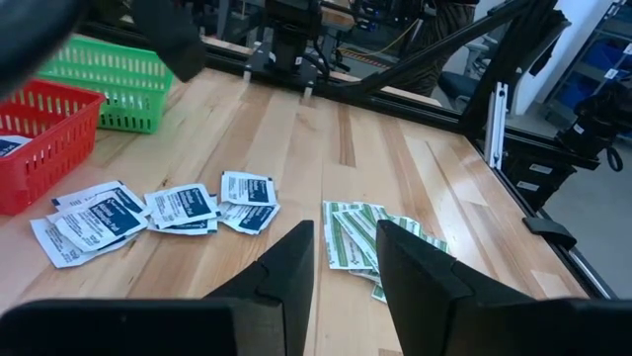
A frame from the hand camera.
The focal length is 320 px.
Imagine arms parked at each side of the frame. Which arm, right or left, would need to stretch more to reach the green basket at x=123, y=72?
right
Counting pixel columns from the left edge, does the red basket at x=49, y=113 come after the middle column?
no
